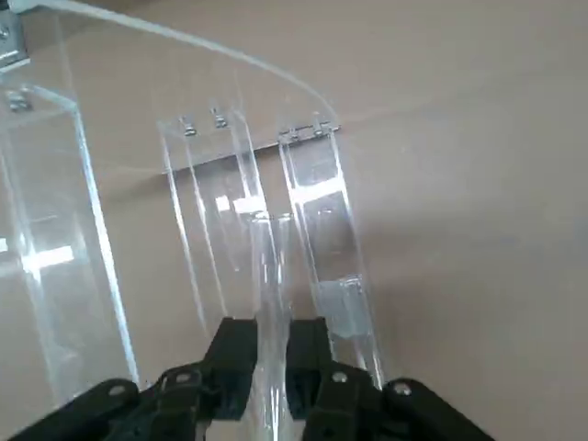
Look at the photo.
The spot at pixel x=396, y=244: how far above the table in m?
0.000 metres
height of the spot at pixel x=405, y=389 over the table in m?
0.198 metres
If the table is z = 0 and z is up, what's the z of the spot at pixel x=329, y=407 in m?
0.211 metres
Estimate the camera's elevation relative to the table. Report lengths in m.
0.298 metres
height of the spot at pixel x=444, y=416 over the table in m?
0.208 metres
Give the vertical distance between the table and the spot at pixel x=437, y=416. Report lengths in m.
0.209 metres
